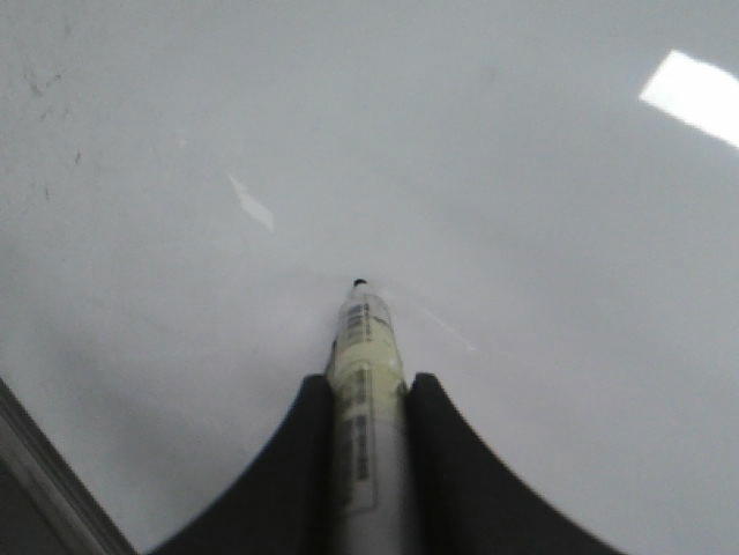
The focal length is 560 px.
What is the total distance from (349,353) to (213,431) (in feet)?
0.382

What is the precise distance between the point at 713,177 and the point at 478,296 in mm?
74

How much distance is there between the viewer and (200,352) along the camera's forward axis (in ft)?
0.686

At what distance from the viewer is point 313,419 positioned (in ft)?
0.312

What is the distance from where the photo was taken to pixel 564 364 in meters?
0.169

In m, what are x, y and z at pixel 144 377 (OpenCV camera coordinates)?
(-0.087, 0.042, 0.216)

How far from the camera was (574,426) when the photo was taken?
167 mm

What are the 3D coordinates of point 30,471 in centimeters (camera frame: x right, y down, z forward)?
(-13.1, 7.9, 21.8)

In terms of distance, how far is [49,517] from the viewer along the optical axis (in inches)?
8.31

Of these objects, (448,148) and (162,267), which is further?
(162,267)

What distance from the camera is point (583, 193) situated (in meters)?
0.172

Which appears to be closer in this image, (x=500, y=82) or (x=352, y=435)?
(x=352, y=435)

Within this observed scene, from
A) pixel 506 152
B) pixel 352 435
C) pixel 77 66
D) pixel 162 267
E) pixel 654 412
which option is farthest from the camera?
pixel 77 66

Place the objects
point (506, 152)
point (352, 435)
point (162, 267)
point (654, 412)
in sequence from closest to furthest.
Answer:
point (352, 435) < point (654, 412) < point (506, 152) < point (162, 267)

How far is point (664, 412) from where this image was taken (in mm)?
160

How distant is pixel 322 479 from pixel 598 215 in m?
0.122

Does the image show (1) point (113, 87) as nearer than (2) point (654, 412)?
No

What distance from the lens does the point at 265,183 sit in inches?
8.19

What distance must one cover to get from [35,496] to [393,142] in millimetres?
187

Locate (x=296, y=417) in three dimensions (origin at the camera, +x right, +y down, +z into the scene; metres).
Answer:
(-0.013, 0.026, 0.095)

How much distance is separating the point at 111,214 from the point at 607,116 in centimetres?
18.7

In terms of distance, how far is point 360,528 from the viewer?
0.076m
